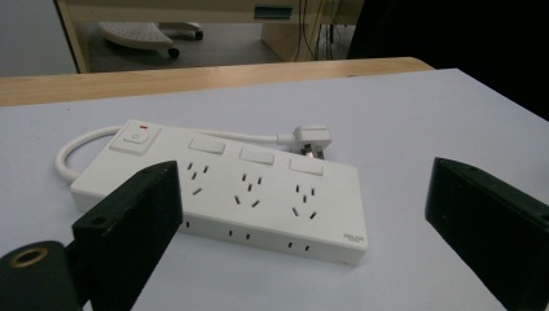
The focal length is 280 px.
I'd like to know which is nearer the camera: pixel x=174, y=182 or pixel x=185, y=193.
pixel x=174, y=182
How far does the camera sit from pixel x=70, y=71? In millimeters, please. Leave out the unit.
1228
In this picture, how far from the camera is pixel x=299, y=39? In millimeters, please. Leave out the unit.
1667
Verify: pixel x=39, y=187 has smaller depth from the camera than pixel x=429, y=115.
yes
